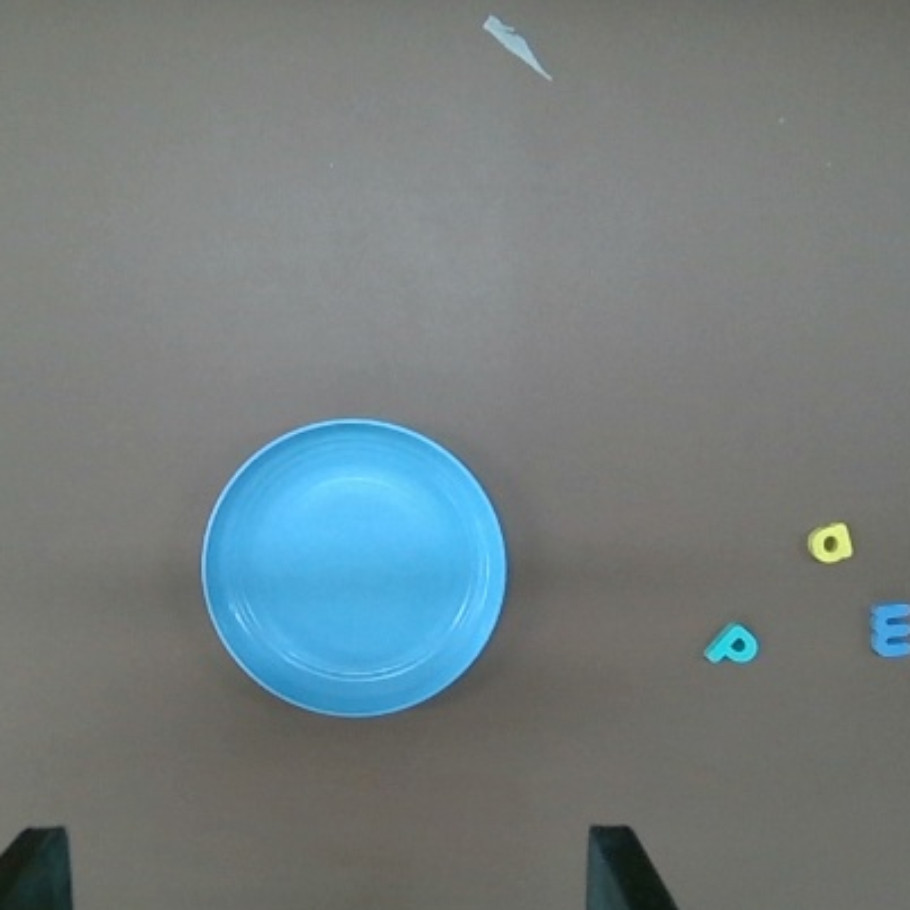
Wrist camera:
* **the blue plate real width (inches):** 7.8
